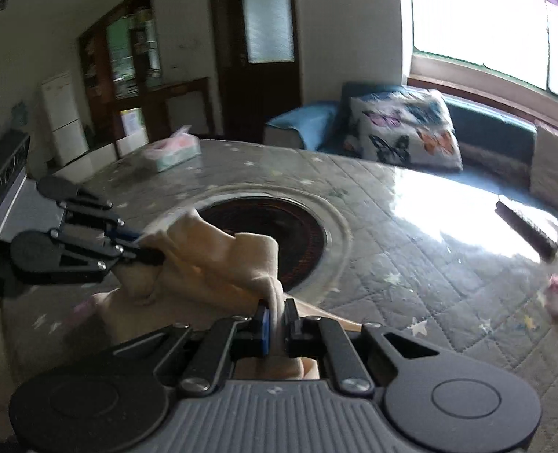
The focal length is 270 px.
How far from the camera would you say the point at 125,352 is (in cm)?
6.4

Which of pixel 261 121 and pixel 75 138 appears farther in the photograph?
pixel 75 138

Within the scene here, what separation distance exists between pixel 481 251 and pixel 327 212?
0.25 metres

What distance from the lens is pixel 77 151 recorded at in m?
3.30

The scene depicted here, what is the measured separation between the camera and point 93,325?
254mm

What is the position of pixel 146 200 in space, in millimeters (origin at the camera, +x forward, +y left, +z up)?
(494, 264, 55)

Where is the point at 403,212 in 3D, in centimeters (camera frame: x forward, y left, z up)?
(41.2, -20.4, 2.5)

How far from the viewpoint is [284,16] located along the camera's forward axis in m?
1.94

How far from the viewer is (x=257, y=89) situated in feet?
7.64

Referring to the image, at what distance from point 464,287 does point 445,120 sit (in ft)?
4.77

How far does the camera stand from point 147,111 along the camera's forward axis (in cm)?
280.9

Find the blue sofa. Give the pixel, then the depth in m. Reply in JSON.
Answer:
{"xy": [305, 123], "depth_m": 1.367}

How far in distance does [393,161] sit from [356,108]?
0.43 metres

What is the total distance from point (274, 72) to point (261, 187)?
212.1cm

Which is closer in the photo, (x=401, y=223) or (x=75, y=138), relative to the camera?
(x=401, y=223)

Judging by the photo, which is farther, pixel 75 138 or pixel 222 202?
pixel 75 138

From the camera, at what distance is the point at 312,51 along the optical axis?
69.26 inches

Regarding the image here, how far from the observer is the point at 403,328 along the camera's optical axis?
0.792ft
